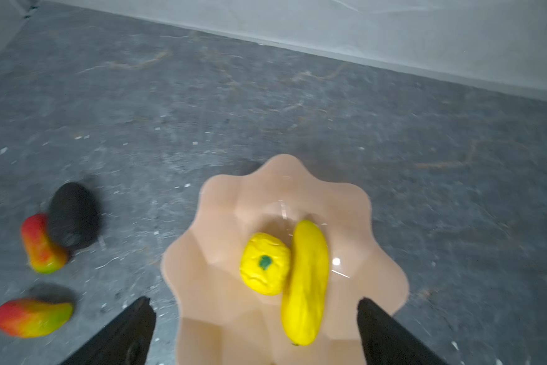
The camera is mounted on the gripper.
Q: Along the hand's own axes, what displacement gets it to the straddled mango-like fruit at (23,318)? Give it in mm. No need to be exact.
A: left by 278, down by 156, forward by 98
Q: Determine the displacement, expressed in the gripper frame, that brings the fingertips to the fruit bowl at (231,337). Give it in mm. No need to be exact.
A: left by 30, down by 175, forward by 86
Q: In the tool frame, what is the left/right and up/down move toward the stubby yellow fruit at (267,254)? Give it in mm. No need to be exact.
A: right by 11, down by 79
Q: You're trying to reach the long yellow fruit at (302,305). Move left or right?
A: right
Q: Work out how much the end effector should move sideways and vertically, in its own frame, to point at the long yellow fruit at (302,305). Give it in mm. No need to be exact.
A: right by 48, down by 116
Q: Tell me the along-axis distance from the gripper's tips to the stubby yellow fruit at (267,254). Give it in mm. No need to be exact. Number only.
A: 113
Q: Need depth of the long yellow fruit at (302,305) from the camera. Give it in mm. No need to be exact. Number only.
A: 220
